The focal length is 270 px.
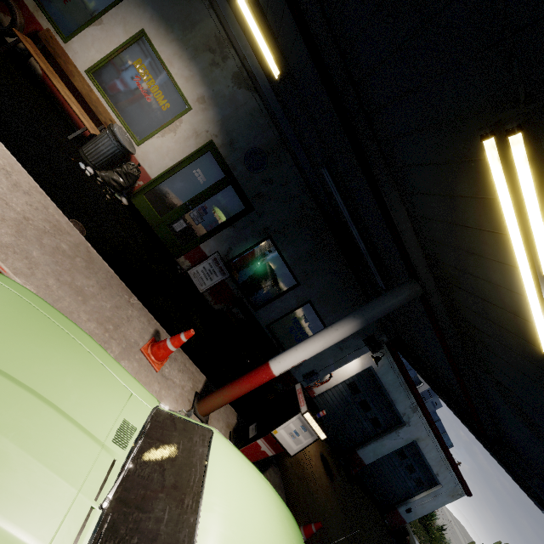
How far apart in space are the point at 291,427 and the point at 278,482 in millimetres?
2074

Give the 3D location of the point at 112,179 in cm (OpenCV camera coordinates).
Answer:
(-360, -208, 614)

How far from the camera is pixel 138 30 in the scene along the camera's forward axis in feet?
19.0

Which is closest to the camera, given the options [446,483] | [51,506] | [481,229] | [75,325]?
[51,506]

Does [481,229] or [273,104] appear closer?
[481,229]

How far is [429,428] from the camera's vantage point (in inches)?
453

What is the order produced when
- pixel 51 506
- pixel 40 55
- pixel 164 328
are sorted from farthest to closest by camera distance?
1. pixel 40 55
2. pixel 164 328
3. pixel 51 506

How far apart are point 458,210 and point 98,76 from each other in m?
7.56

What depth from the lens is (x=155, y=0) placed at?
5.66 metres

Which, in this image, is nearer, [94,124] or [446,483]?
[94,124]

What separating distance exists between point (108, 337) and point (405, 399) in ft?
37.0

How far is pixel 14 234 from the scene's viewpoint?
3051 millimetres

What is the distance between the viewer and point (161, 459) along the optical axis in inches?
77.4

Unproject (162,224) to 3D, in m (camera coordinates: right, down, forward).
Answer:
(-2.87, -1.24, 7.14)

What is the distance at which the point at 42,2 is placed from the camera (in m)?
5.55

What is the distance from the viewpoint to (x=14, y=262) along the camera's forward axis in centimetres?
288

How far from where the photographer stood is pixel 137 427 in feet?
6.95

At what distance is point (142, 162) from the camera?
6.58 metres

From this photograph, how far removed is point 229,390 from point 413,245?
11.3ft

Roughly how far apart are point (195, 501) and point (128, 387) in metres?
1.03

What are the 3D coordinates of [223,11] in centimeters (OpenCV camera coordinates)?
(-100, -542, 566)

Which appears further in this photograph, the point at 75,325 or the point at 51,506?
the point at 75,325

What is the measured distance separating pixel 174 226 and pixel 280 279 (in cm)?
322
